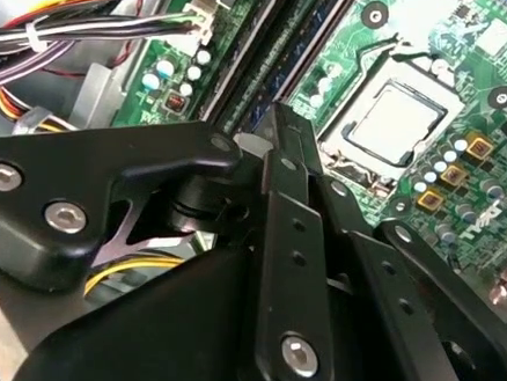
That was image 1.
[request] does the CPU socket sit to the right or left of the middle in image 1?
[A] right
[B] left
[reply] A
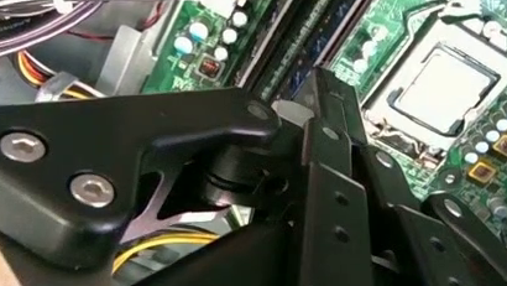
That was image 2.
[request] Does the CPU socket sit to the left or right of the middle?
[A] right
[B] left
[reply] A
